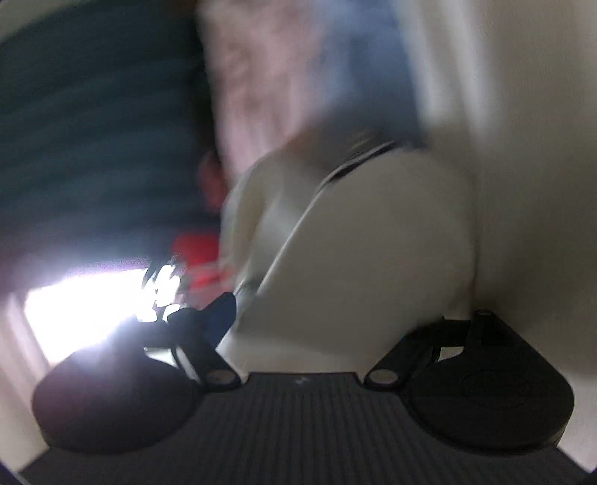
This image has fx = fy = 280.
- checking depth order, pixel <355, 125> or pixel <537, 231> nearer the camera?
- Pixel <537, 231> is closest.
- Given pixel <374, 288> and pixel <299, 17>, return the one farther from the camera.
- Probably pixel <299, 17>.
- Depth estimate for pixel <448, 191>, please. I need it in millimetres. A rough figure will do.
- About 89 mm.
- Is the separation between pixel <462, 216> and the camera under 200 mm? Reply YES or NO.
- YES
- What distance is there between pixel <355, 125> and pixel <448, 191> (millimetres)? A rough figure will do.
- About 71 mm, straight-line.
